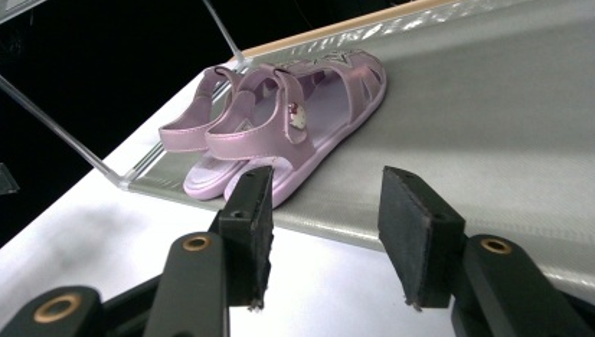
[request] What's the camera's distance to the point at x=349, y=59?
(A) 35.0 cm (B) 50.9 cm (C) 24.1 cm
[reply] (C)
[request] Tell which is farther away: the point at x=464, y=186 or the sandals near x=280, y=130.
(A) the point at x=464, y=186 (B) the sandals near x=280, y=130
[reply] (B)
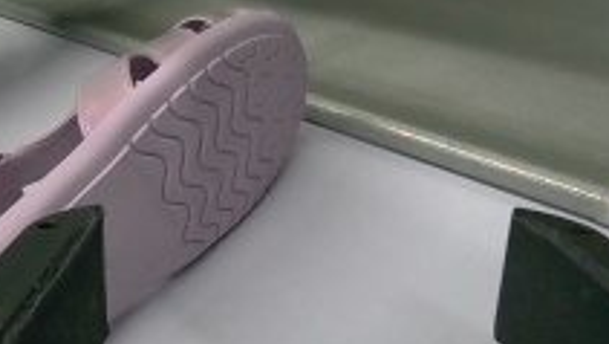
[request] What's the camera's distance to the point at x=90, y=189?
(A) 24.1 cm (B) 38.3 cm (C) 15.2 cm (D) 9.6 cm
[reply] (C)
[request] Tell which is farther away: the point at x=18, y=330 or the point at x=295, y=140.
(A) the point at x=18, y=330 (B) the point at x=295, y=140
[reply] (B)
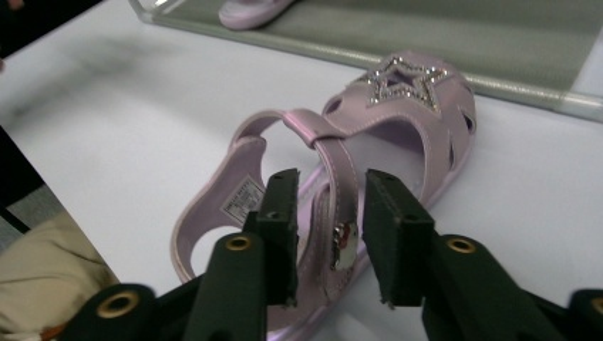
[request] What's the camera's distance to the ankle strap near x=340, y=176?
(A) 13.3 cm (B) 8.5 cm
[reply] (B)
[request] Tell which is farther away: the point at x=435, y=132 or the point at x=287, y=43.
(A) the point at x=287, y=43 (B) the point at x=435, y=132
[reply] (A)
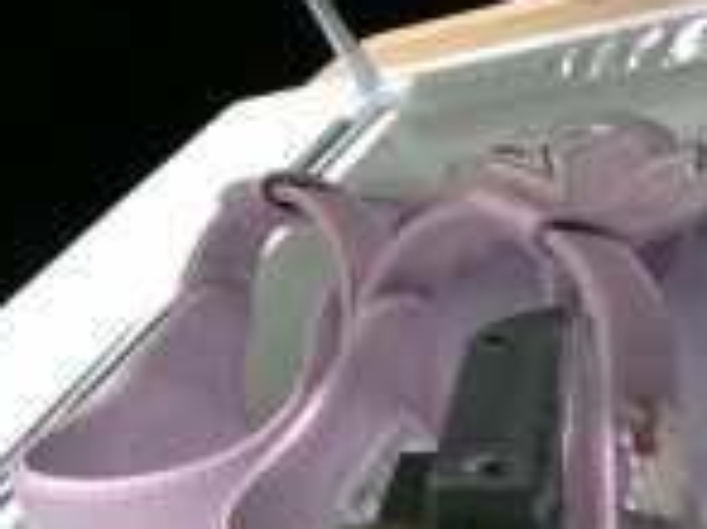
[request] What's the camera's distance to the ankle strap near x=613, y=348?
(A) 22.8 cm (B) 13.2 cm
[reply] (B)
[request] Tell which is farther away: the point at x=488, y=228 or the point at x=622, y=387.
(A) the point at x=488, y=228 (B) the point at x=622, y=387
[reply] (A)
